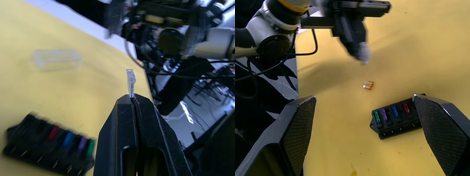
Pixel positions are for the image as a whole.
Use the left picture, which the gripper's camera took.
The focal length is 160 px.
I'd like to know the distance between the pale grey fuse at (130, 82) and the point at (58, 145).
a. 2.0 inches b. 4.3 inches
b

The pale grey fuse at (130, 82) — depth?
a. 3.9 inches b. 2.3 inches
a

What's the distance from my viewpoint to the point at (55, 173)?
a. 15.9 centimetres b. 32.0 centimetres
a

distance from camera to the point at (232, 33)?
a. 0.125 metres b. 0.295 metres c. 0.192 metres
b

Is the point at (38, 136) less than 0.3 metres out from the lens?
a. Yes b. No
a

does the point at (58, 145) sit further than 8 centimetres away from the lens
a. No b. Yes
b

